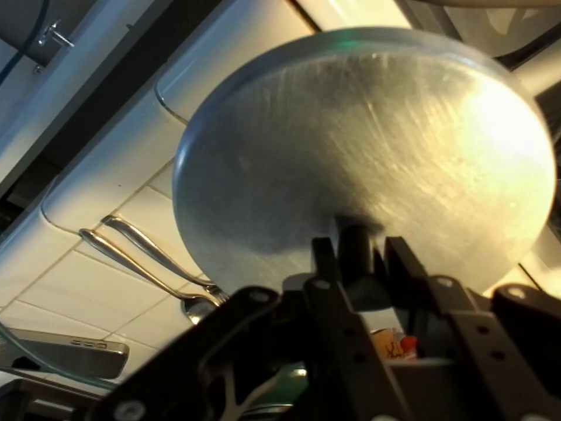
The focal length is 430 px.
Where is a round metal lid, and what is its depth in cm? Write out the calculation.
Location: (370, 127)
Endpoints: (175, 161), (552, 158)
Size in the image = √((552 − 175)² + (161 − 158)²) = 377 px
Real size ≈ 13.4 cm
Distance from the camera = focal length × real size / size in the image = 430 × 13.4 / 377 = 15.3 cm
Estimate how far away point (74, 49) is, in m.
0.32
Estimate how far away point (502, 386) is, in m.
0.08
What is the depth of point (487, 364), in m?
0.09
